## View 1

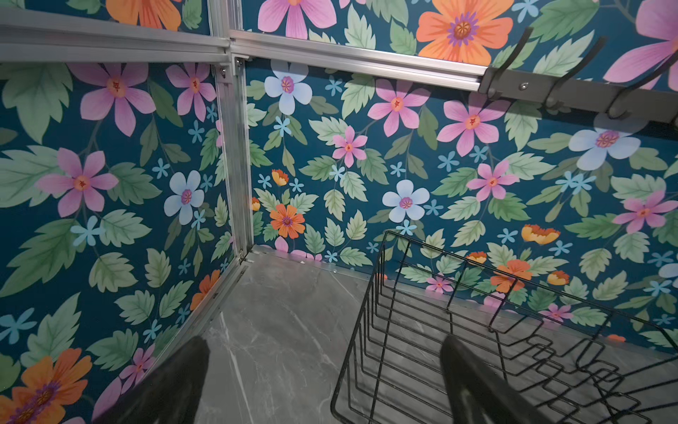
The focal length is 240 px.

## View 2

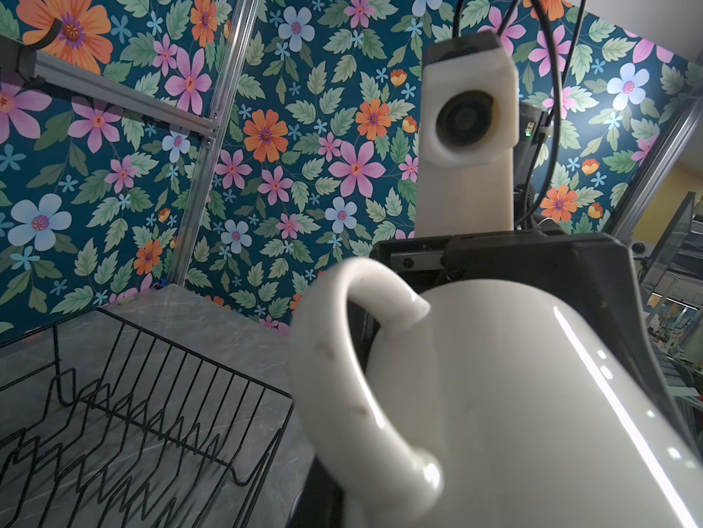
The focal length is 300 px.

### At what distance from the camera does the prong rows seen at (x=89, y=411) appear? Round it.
45 centimeters

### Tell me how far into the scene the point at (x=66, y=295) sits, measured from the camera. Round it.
57 centimeters

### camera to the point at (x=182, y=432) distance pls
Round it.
47 centimeters

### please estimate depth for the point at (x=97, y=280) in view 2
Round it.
62 centimeters

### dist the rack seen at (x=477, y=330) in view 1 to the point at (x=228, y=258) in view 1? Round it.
55 centimeters

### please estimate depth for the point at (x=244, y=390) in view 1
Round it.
34 centimeters

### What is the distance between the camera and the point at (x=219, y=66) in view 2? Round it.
72 centimeters

